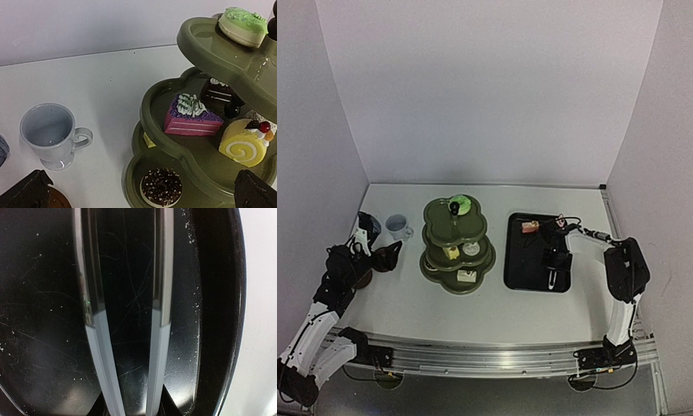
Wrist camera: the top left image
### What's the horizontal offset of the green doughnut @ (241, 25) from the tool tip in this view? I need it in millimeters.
Should be 116 millimeters right.

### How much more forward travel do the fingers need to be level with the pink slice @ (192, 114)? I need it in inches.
Around 5.8 inches to go.

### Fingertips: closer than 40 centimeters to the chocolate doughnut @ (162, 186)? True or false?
true

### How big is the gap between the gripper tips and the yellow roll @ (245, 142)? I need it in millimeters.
185 millimeters away.

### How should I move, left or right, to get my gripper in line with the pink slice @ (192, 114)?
That's right.

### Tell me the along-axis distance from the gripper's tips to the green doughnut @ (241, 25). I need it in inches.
Close to 7.1 inches.

